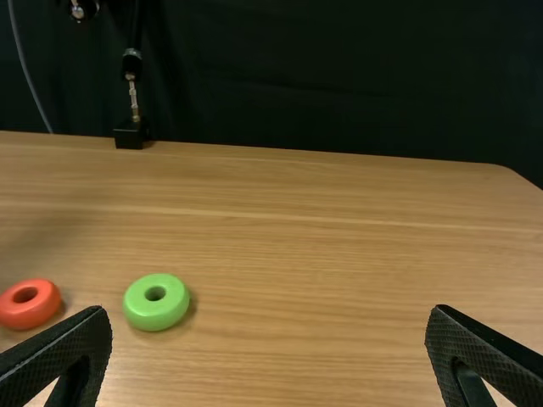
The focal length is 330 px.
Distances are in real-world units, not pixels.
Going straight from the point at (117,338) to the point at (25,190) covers 296mm.
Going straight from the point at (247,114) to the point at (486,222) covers 466mm.
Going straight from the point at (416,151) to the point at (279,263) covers 511mm.
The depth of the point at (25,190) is 433mm.
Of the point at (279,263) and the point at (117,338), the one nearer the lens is the point at (117,338).
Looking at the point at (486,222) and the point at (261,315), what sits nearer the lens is the point at (261,315).
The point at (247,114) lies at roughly 683mm from the camera.
